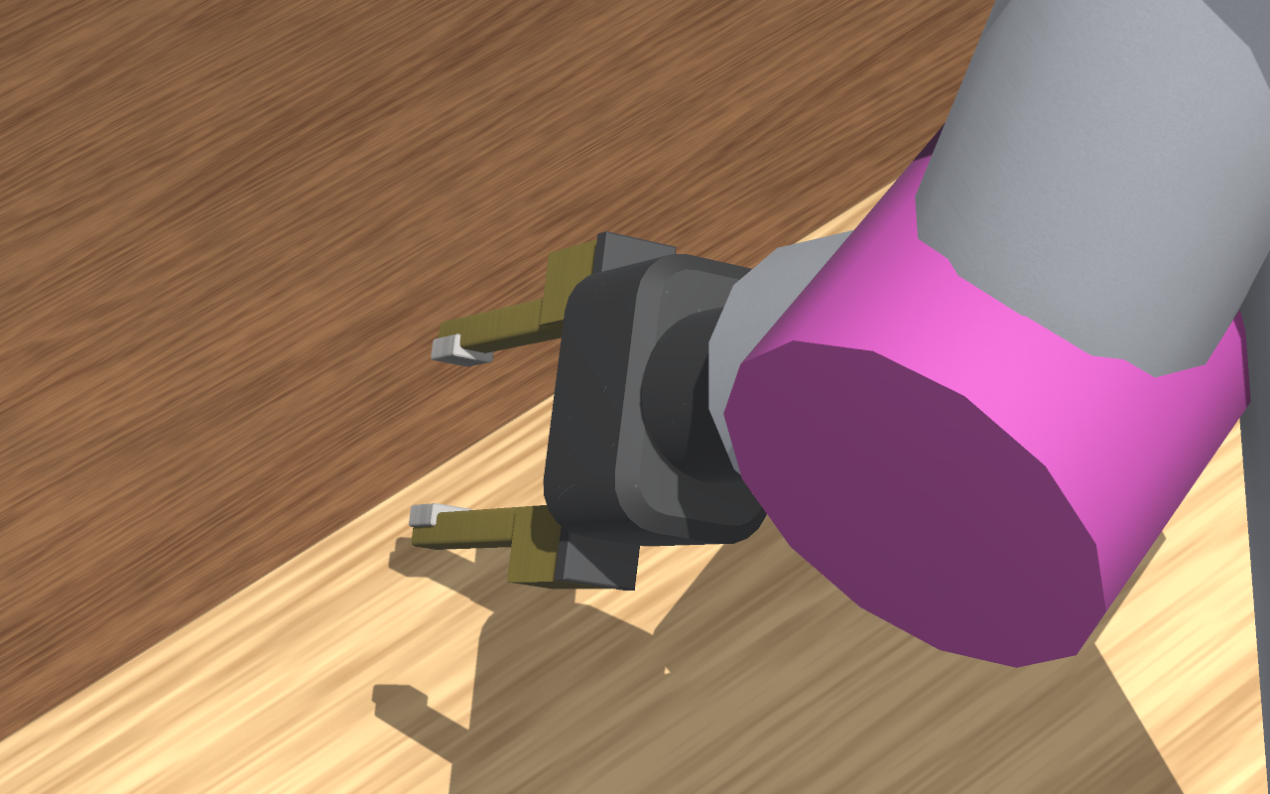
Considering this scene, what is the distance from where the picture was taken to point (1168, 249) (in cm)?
41.8

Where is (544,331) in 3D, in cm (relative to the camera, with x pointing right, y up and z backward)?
(-2.4, 1.7, -67.1)

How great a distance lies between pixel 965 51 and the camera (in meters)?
2.088

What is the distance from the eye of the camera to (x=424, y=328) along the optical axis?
192.8cm

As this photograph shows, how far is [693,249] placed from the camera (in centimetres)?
196.4

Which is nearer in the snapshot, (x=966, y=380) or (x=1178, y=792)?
(x=966, y=380)

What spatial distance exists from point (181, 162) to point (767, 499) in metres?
1.629

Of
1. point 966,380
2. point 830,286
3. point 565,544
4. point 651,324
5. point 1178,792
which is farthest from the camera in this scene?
point 1178,792

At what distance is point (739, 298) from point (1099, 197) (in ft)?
0.413

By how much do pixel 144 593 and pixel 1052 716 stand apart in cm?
99.7

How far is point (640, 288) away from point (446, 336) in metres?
0.148

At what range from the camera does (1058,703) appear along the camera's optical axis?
92.7 centimetres

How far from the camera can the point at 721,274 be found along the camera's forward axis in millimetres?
592

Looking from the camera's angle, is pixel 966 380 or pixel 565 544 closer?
pixel 966 380

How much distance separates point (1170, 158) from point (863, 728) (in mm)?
544

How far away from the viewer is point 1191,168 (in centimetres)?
40.5

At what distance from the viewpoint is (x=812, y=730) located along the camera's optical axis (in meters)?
0.925

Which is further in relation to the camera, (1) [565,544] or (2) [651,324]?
(1) [565,544]

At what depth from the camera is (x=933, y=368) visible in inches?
16.86

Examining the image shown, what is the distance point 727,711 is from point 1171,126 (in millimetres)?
558

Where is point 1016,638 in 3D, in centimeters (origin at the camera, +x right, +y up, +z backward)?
(7.1, -4.5, -46.7)

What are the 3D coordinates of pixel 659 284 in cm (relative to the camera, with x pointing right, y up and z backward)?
(0.6, 2.6, -58.5)

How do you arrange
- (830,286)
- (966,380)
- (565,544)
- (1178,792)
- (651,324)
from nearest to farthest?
1. (966,380)
2. (830,286)
3. (651,324)
4. (565,544)
5. (1178,792)
